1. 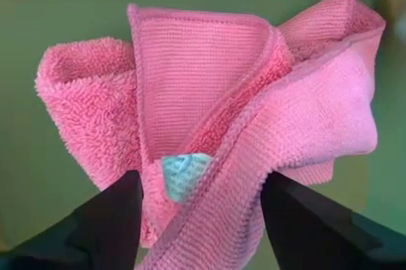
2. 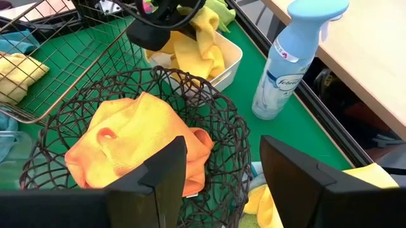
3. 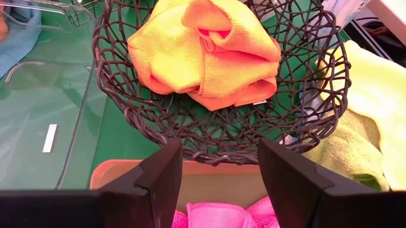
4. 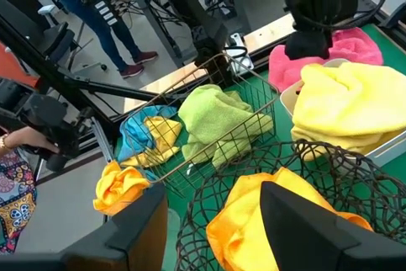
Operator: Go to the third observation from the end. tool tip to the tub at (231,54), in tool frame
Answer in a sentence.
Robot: The move that takes the tool tip to the tub at (231,54), in its own frame, is 5 cm right, 2 cm up and 35 cm forward.
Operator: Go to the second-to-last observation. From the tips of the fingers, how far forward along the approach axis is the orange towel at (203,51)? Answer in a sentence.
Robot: The forward offset of the orange towel at (203,51) from the gripper's fingertips along the tool axis is 17 cm.
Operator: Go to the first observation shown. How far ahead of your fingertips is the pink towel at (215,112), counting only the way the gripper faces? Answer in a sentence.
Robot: The along-axis distance from the fingertips to the pink towel at (215,112) works out to 6 cm.
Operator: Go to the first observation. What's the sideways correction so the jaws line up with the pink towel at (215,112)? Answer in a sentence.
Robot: For the fingers to line up with the pink towel at (215,112), the hand should shift 1 cm right.
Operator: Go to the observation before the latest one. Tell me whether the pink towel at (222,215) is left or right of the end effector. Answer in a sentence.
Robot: To grasp the pink towel at (222,215), the jaws have to slide right.
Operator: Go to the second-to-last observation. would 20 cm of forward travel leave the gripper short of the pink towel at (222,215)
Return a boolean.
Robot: false
